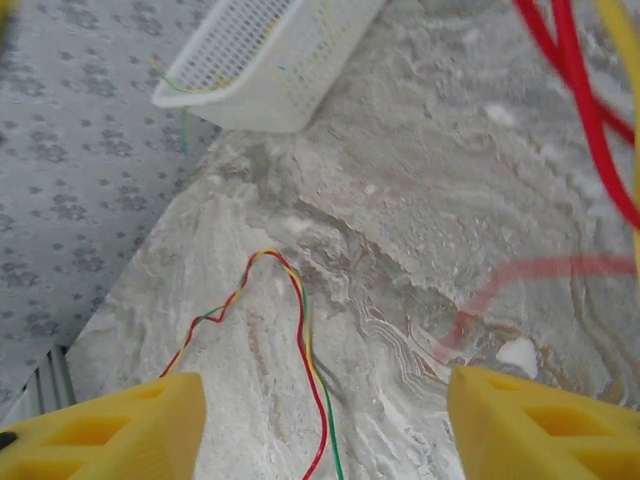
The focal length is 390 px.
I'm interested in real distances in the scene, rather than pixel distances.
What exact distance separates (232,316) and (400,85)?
0.905ft

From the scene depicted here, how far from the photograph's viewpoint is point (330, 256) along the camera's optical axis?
0.326 metres

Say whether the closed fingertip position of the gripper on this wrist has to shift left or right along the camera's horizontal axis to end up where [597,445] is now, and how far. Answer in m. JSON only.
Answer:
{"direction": "right", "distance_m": 0.041}

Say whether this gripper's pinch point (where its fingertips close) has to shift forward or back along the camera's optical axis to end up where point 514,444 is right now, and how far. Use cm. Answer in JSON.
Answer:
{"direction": "back", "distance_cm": 2.9}

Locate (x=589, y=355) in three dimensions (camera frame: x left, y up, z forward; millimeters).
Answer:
(-129, -55, 186)

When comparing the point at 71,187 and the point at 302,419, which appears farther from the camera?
the point at 71,187

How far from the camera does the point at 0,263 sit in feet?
1.749

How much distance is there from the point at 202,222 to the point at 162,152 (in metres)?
0.207

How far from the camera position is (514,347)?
0.680ft

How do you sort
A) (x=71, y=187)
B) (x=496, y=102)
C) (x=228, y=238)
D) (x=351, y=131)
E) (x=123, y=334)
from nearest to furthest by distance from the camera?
1. (x=496, y=102)
2. (x=351, y=131)
3. (x=228, y=238)
4. (x=123, y=334)
5. (x=71, y=187)

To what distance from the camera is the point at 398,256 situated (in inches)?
11.15

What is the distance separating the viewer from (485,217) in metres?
0.255

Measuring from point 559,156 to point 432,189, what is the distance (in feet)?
0.277

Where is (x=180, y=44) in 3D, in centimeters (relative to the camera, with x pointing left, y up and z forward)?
(21.9, 30.5, 60.2)

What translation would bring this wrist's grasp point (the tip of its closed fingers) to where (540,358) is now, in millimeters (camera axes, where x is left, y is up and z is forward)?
(-111, -25, 104)

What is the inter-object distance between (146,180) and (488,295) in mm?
561

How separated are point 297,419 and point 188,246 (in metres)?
0.288

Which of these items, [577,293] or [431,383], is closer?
[577,293]

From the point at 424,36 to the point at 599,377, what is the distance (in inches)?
13.80

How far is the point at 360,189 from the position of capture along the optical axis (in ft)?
1.126

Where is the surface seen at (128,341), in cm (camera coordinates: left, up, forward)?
(23.0, -12.1, 46.3)

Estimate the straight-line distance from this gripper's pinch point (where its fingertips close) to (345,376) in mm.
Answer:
178

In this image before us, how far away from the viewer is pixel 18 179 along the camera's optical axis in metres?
0.520

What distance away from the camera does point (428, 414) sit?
0.217 m

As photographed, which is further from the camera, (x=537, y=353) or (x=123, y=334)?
(x=123, y=334)

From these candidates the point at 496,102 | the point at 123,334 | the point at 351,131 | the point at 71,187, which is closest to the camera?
the point at 496,102

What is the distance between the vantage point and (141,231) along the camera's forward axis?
64.0 centimetres
